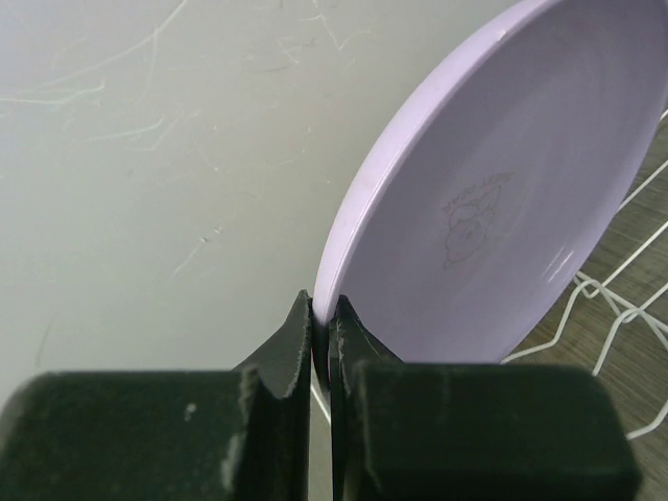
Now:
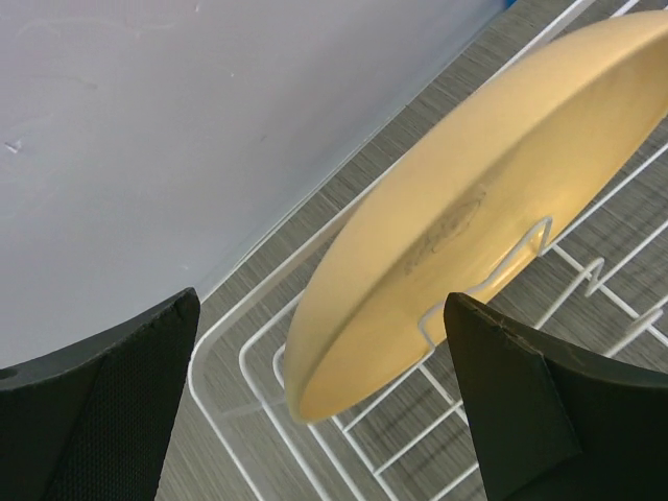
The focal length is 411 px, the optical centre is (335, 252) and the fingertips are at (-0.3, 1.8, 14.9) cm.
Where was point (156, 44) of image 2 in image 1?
[283, 171]
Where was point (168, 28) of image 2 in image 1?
[290, 162]
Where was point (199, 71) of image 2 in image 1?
[308, 183]
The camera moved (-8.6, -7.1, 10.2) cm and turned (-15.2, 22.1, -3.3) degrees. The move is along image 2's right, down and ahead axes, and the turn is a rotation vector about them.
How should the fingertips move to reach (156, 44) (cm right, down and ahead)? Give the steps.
Same point in image 1: (283, 171)
Lens distortion: small
Without the rotation = (283, 171) rotated by (15.2, -22.1, 3.3) degrees = (97, 16)
Shift in x = 97 - 156 = -59 px
Pixels from centre = 97 - 335 = -238 px
Depth = (focal length × move right - pixels from centre × move ahead) / shift = (411 × (-8.6) - (-238) × 10.2) / (-59) = (-3534.6 - (-2427.6)) / (-59) = -1107 / (-59) = 18.8 cm
Right of the camera ≈ -8.3 cm
Down from the camera ≈ -9.7 cm
Offset = (right, down, depth) - fingertips = (-8.3, -9.7, 18.8) - (-0.3, 1.8, 14.9) = (-8.0, -11.5, 3.9) cm
Would closing now pinch that exact spot? no
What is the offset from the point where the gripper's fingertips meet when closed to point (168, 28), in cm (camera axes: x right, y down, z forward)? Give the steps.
Same point in image 1: (290, 162)
Lens distortion: small
Without the rotation = (290, 162) rotated by (15.2, -22.1, 3.3) degrees = (107, 6)
Shift in x = 107 - 168 = -61 px
Pixels from centre = 107 - 335 = -228 px
Depth = (focal length × move right - pixels from centre × move ahead) / shift = (411 × (-8.6) - (-228) × 10.2) / (-61) = (-3534.6 - (-2325.6)) / (-61) = -1209 / (-61) = 19.8 cm
Right of the camera ≈ -8.1 cm
Down from the camera ≈ -11.0 cm
Offset = (right, down, depth) - fingertips = (-8.1, -11.0, 19.8) - (-0.3, 1.8, 14.9) = (-7.8, -12.8, 4.9) cm
Would closing now pinch that exact spot? no
